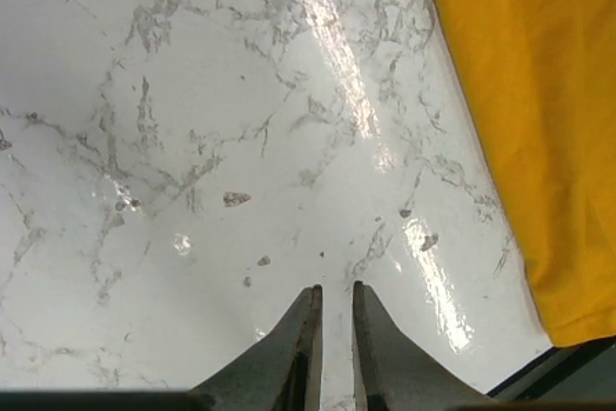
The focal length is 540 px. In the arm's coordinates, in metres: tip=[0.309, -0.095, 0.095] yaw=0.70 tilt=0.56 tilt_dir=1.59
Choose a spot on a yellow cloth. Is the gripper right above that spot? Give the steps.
Yellow cloth: pixel (579, 3)
Where the gripper would land: (259, 189)
Gap right in the image ≈ 0.149 m
Gap up in the image ≈ 0.068 m
Image right, in the arm's axes = (cos(yaw), sin(yaw)) = (cos(0.70), sin(0.70)) = (0.765, 0.644)
Image up, in the arm's axes = (-sin(yaw), cos(yaw)) = (-0.644, 0.765)
Move = gap right × image right + gap up × image up = 0.149 × (0.765, 0.644) + 0.068 × (-0.644, 0.765) = (0.070, 0.148) m
Target = tip + move = (0.309, -0.095) + (0.070, 0.148) = (0.379, 0.053) m
Distance to move = √(0.070² + 0.148²) = 0.164 m
Lined up (within 0.02 m)? 0.164 ≥ 0.02, so no
